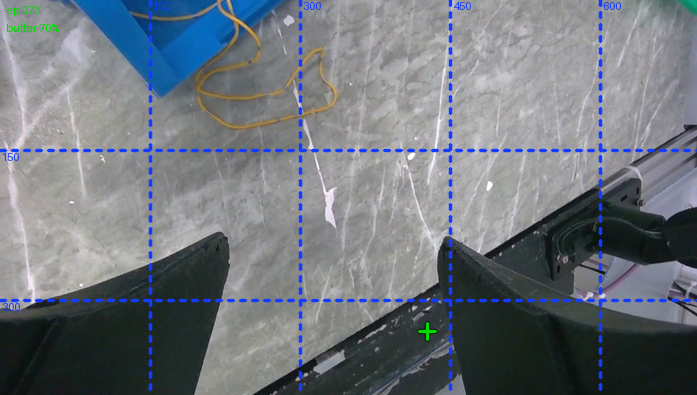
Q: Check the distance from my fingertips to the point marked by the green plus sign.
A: 26 centimeters.
